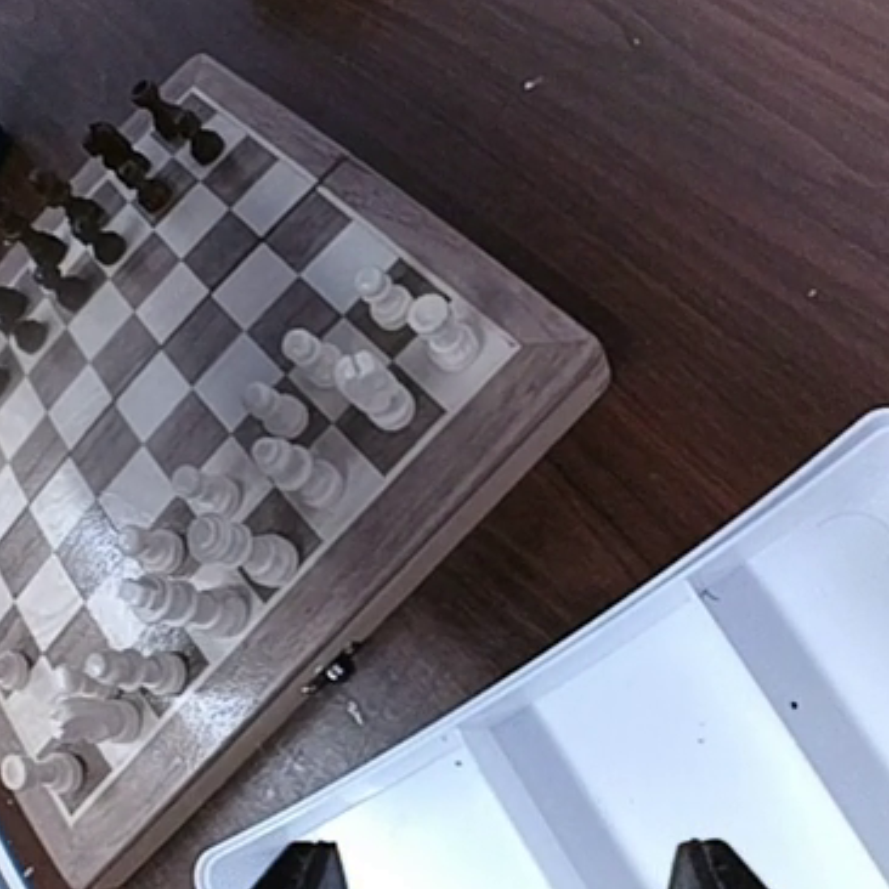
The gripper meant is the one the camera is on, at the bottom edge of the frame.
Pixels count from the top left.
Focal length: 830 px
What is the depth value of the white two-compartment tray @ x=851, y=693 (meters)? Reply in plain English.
I'd estimate 0.235 m.
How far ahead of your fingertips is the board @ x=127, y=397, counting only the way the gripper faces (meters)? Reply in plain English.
Around 0.238 m to go.
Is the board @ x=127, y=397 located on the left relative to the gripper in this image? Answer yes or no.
yes
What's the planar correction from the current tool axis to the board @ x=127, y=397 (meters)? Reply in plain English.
Aligning the claw with the board @ x=127, y=397 in gripper coordinates takes 0.154 m to the left and 0.023 m down.
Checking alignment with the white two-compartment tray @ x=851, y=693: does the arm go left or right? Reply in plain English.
Should be right.
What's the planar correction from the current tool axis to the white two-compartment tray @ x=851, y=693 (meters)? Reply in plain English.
Move the gripper 0.110 m to the right and 0.078 m down.
